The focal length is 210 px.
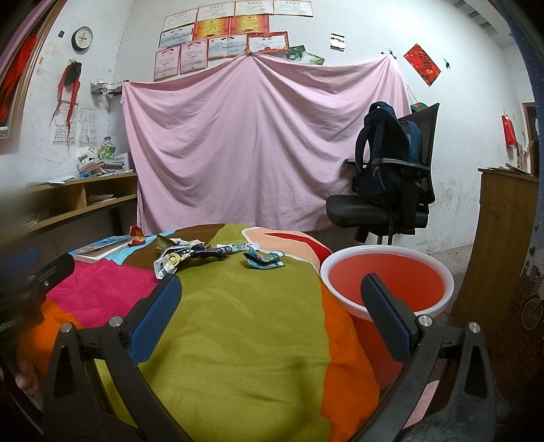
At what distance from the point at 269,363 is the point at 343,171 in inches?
46.26

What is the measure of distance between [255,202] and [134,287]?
3.380ft

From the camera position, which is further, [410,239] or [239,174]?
[410,239]

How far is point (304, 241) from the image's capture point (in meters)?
0.418

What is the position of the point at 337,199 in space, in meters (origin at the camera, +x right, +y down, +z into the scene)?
(0.352, -0.091, 1.026)

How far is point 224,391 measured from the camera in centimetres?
10.8

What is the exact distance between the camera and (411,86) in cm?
103.3

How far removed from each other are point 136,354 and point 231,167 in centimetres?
118.9

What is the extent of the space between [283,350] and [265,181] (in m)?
1.095

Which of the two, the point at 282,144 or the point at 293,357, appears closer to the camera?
the point at 293,357

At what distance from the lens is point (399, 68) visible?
1.002 m

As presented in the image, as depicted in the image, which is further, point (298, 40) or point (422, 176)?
point (298, 40)

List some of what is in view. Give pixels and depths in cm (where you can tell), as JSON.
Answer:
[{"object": "wooden cabinet", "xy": [503, 238]}, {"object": "blue-green wrapper", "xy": [263, 260], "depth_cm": 30.1}]

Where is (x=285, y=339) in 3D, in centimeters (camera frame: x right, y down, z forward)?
(1.6, 11.7, 17.4)

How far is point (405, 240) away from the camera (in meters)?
1.312

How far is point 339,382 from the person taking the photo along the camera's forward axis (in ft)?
0.446

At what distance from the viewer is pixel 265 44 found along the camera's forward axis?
1.014m

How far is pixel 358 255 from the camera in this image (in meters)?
0.457
